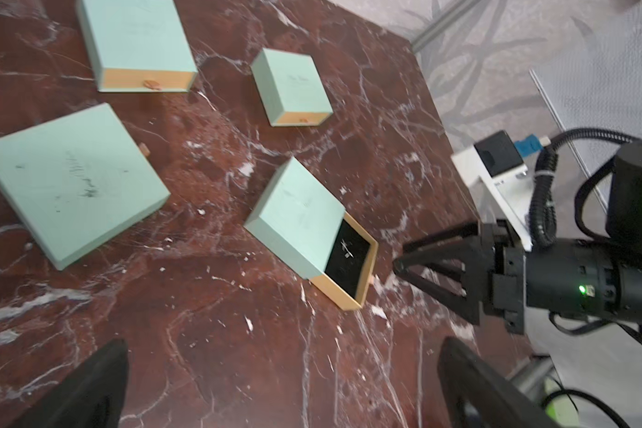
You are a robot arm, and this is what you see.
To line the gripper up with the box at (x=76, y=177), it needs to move 15.4 centimeters to the left.
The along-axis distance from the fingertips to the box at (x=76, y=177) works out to 14.7 centimeters.
